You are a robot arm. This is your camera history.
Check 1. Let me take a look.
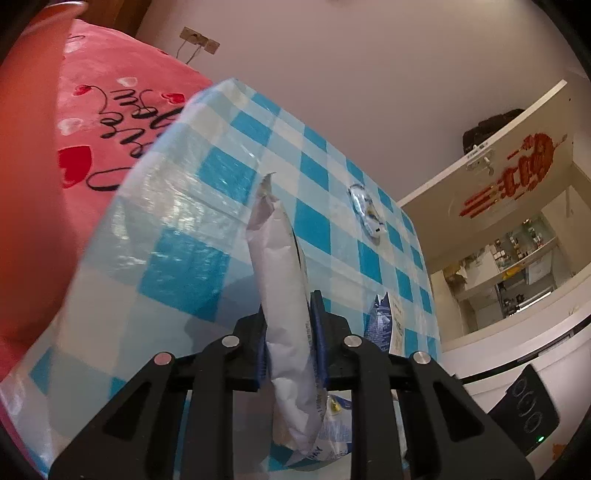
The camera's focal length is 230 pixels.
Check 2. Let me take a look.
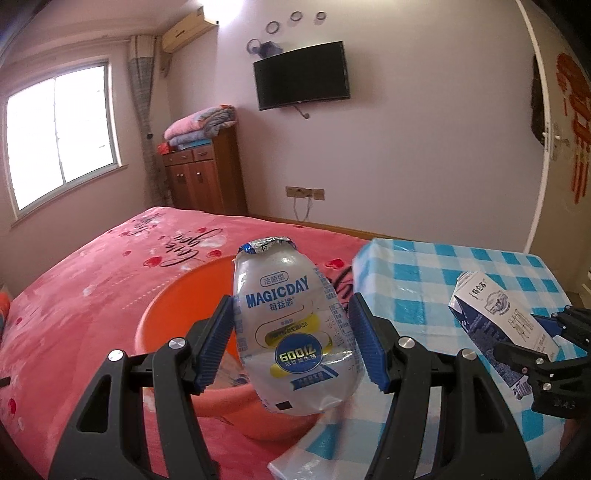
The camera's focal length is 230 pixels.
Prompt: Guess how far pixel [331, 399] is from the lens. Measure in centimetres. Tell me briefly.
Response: Looks like 8.2 centimetres.

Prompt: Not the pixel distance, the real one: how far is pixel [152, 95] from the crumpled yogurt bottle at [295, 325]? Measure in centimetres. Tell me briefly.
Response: It's about 290.4 centimetres.

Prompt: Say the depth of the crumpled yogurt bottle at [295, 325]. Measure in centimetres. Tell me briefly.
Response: That's 9.9 centimetres.

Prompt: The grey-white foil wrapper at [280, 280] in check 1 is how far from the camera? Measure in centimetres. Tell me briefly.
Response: 9.0 centimetres from the camera.

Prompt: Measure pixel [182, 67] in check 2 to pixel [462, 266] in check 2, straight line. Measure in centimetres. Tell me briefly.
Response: Estimated: 288.5 centimetres.

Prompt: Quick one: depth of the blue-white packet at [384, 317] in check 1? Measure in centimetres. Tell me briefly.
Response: I'd say 23.0 centimetres.

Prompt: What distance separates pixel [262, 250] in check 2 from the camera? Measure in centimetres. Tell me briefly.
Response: About 11.7 centimetres.

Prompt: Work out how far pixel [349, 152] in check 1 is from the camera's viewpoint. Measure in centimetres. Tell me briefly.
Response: About 140.0 centimetres from the camera.

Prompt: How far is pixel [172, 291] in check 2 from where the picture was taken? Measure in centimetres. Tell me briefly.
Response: About 26.1 centimetres.

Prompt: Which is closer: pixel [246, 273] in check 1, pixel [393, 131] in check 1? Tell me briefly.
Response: Should be pixel [246, 273] in check 1.

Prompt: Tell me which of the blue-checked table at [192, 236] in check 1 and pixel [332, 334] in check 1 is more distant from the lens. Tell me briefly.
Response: That's the blue-checked table at [192, 236] in check 1.

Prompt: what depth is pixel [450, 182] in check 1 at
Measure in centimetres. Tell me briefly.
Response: Close to 97.2 centimetres.

